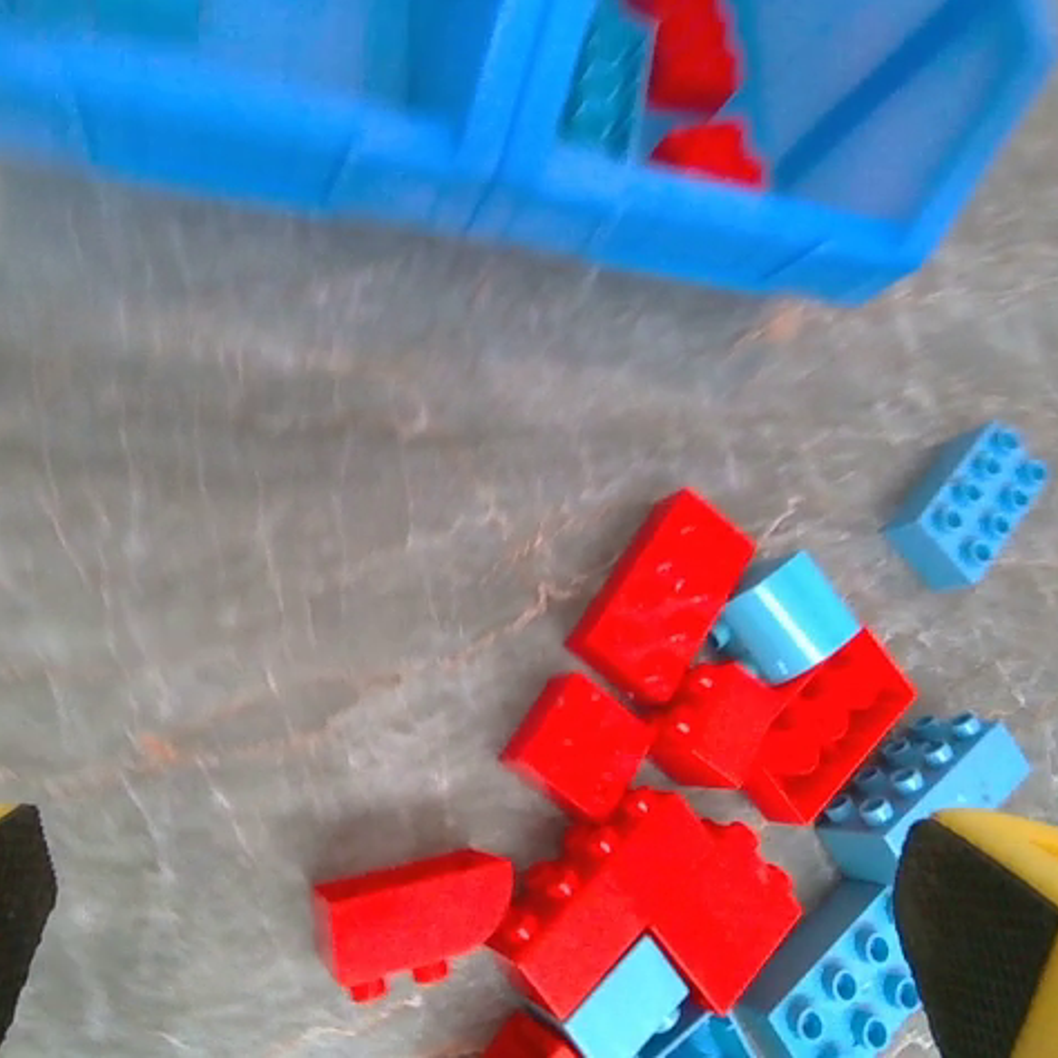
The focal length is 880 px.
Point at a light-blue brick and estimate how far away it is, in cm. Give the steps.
Position in the image: (963, 762)
Opposite edges: (828, 853), (1006, 730)
Apparent size = √((1006 - 828)² + (853 - 730)²) = 216 px
Actual size ≈ 7.1 cm
Depth = focal length · actual size / apparent size = 880 · 7.1 / 216 = 28.9 cm
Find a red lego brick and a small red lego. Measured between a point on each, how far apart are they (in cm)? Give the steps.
Red lego brick: at (409, 918), depth ≈ 21.3 cm
Small red lego: at (844, 706), depth ≈ 27.9 cm
Difference across the image ≈ 14.0 cm
Depth difference = 27.9 - 21.3 = 6.6 cm
Straight-line distance = √(difference across the image² + depth difference²) = √(14.0² + 6.6²) = 15.5 cm
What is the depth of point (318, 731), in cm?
24.8
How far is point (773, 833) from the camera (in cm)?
28.4
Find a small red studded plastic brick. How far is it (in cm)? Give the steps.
Position in the image: (581, 744)
Opposite edges: (529, 712), (631, 780)
Apparent size = √((631 - 529)² + (780 - 712)²) = 123 px
Actual size ≈ 3.5 cm
Depth = focal length · actual size / apparent size = 880 · 3.5 / 123 = 25.0 cm
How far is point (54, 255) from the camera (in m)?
0.26
